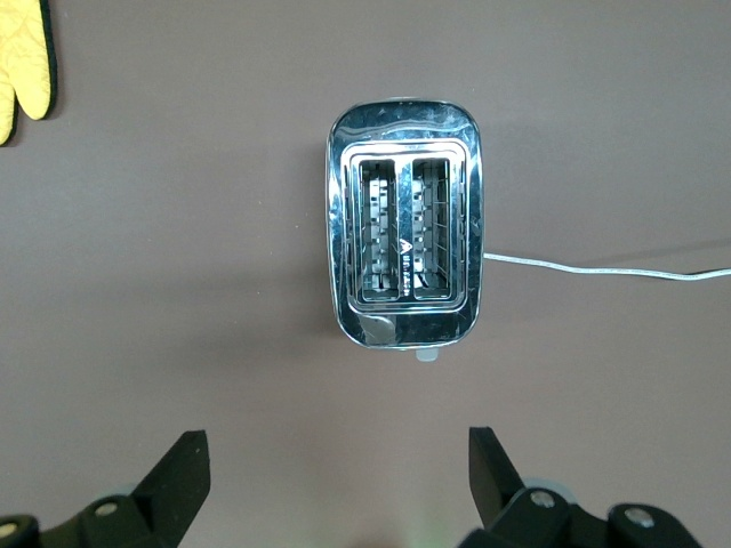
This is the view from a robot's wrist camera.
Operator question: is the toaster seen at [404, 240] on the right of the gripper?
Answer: yes
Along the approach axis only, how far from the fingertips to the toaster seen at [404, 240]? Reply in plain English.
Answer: Along where the gripper points, the separation between its tips and the toaster seen at [404, 240] is 28.8 cm.
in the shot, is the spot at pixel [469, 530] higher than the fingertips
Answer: No.
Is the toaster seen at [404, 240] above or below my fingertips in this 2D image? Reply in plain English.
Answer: In the 2D image, the toaster seen at [404, 240] is above the fingertips.
